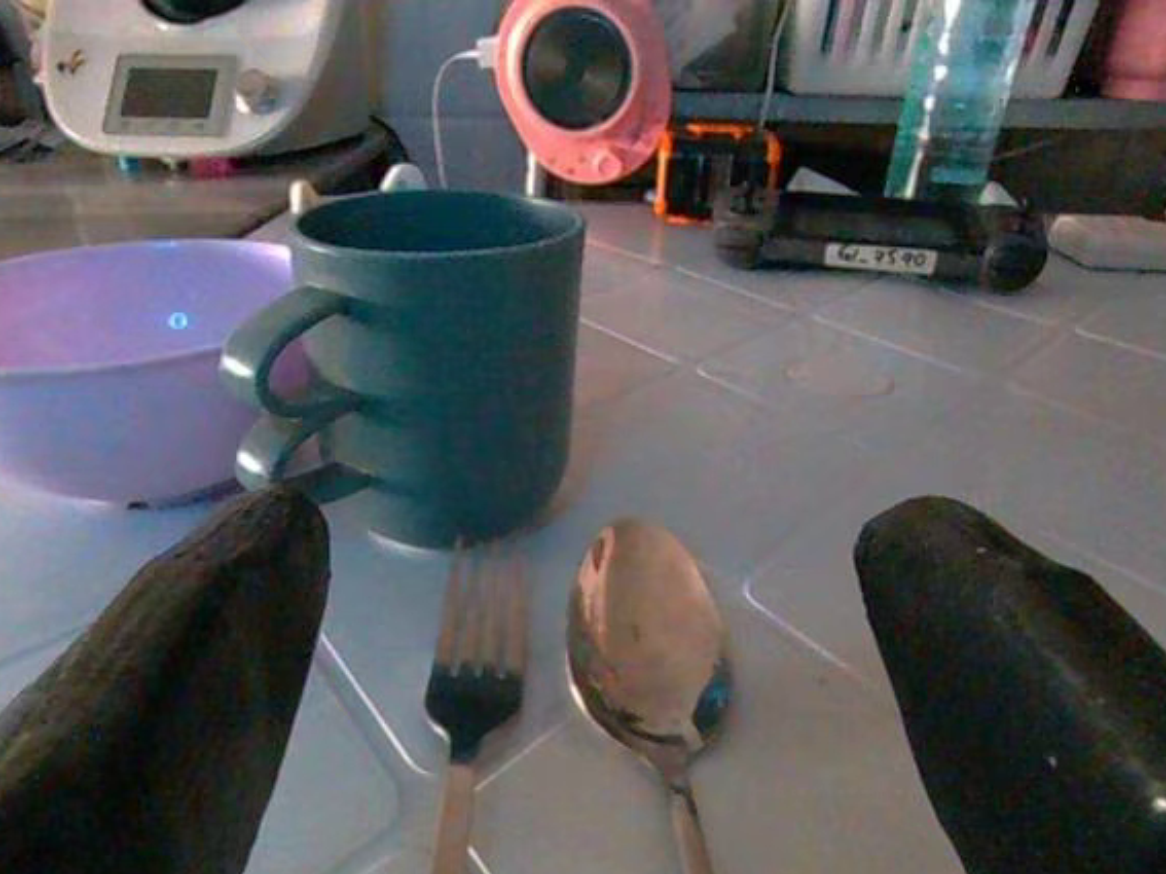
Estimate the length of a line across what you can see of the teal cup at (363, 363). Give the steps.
True size ≈ 8.6 cm
Opposite edges: (223, 354), (572, 377)
Size in pixels = √((572 - 223)² + (377 - 354)²) = 350 px
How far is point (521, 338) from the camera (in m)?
0.197
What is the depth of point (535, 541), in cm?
23.4
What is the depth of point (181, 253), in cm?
29.9
